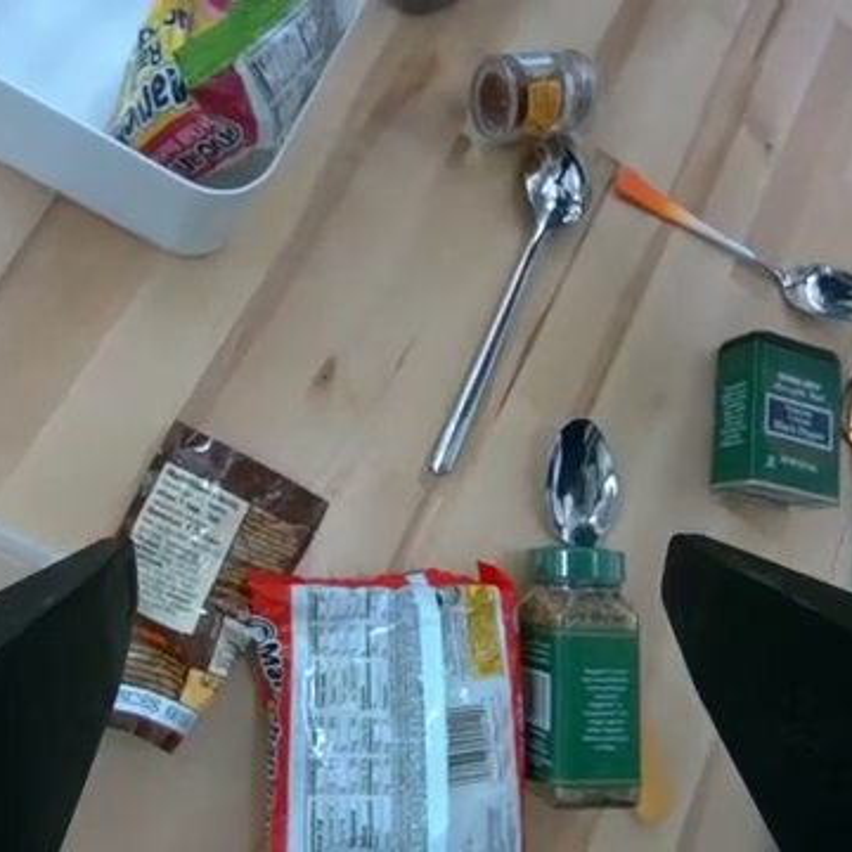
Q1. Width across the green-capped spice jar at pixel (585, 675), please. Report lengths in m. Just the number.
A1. 0.048

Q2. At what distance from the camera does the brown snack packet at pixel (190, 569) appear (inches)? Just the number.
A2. 12.4

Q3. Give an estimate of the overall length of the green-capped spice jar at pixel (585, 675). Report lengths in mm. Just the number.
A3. 105

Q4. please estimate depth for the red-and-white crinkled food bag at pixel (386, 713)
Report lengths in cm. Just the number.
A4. 30.4

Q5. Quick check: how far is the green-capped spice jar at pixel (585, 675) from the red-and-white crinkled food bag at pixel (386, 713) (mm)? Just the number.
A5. 87

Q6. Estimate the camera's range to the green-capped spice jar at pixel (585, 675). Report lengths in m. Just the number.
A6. 0.321

